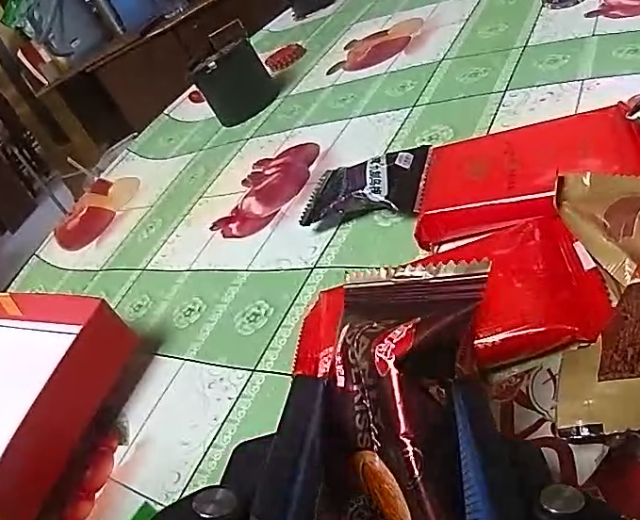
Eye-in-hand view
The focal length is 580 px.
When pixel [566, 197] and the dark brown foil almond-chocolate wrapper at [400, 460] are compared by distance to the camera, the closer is the dark brown foil almond-chocolate wrapper at [400, 460].
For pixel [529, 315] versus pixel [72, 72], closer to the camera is pixel [529, 315].
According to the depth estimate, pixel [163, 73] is 64 inches from the camera.
